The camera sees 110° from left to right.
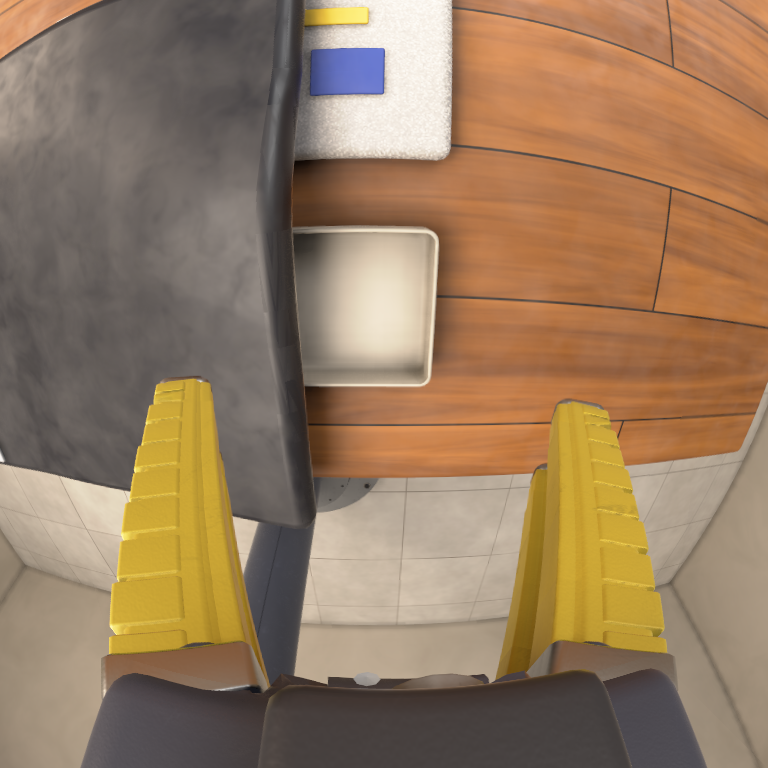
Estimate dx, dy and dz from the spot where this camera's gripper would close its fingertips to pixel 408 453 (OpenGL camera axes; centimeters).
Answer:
(2.6, -5.2, -26.5)

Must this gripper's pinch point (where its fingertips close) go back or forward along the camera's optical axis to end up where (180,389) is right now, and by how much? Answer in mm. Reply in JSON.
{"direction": "back", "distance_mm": 26}

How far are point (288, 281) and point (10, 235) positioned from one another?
0.953 ft

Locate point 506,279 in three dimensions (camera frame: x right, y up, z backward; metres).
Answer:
(0.107, 0.091, -0.330)

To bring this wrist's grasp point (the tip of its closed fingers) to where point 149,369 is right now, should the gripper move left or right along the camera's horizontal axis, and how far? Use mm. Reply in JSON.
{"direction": "left", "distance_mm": 198}

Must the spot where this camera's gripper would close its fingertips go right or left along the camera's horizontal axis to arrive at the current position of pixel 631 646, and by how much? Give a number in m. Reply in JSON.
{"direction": "right", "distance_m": 0.043}

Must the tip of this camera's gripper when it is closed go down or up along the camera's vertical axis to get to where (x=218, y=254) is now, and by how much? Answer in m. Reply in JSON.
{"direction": "up", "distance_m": 0.105}

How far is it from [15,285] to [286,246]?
0.295 meters

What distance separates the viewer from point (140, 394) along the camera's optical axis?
31.4 centimetres

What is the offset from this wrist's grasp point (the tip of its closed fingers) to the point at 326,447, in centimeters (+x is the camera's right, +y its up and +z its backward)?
(-5.9, -4.5, -26.0)

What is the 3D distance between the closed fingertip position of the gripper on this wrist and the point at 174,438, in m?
0.075

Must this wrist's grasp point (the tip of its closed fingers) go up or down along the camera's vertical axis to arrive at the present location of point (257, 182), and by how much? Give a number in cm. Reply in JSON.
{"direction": "up", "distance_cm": 14.5}

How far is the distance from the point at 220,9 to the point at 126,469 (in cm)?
43.0

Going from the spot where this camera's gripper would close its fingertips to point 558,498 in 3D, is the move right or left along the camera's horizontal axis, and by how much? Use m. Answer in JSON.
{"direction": "right", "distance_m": 0.043}

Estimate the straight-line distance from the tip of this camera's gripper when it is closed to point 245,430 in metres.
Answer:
0.200

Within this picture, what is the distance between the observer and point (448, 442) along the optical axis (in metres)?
0.405

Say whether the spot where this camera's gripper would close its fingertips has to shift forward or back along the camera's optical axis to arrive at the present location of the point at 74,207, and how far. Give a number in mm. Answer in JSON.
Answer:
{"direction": "forward", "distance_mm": 83}

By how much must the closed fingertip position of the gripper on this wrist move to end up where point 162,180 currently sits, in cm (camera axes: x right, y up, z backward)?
(-15.2, 16.0, -7.5)

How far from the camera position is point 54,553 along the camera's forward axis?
1694 millimetres

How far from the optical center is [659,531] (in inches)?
64.71
